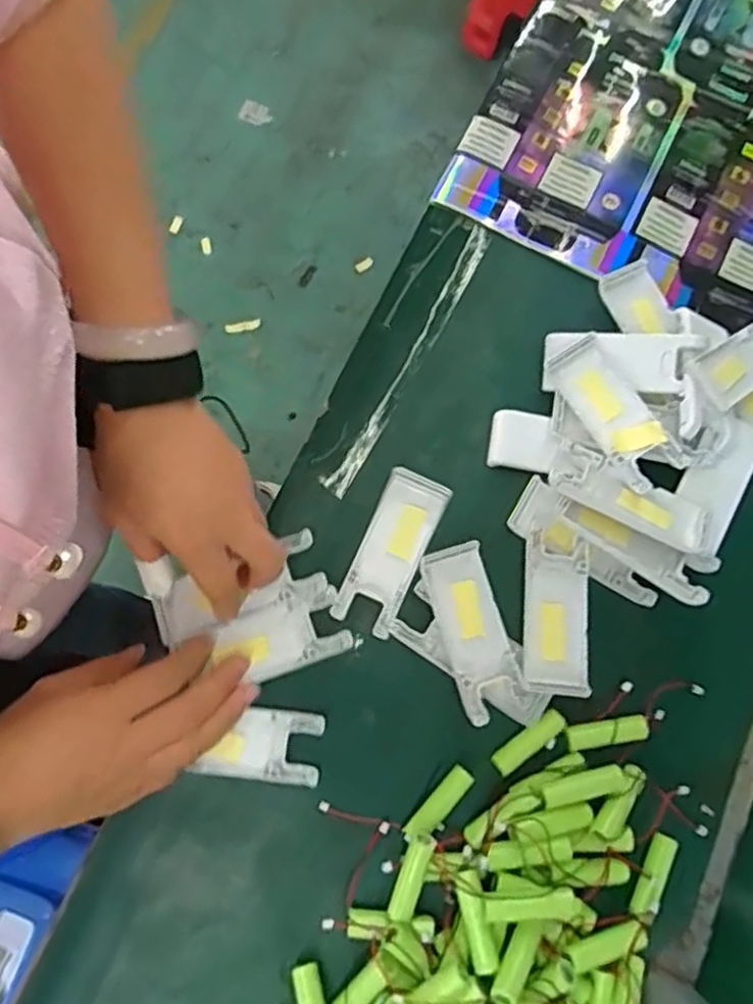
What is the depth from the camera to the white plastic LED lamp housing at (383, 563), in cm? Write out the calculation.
Edge pixels: (408, 469), (339, 621)
Actual span across the line of sight ≈ 10.8 cm
Span in the image = sqrt((408 - 339)^2 + (621 - 469)^2) = 167 px
Focal length ≈ 710 px
Depth = focal length * actual span / span in the image = 710 * 10.8 / 167 = 45.9 cm
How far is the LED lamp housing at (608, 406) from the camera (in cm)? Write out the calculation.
Edge pixels: (571, 335), (680, 469)
Actual span across the line of sight ≈ 11.3 cm
Span in the image = sqrt((680 - 571)^2 + (469 - 335)^2) = 173 px
Depth = focal length * actual span / span in the image = 710 * 11.3 / 173 = 46.4 cm
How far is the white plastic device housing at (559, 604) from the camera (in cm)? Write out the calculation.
Edge pixels: (545, 530), (549, 693)
Actual span across the line of sight ≈ 10.2 cm
Span in the image = sqrt((549 - 545)^2 + (693 - 530)^2) = 163 px
Depth = focal length * actual span / span in the image = 710 * 10.2 / 163 = 44.4 cm
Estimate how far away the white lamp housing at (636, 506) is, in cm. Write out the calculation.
Edge pixels: (553, 458), (703, 530)
Actual span across the line of sight ≈ 10.7 cm
Span in the image = sqrt((703 - 553)^2 + (530 - 458)^2) = 166 px
Depth = focal length * actual span / span in the image = 710 * 10.7 / 166 = 45.8 cm
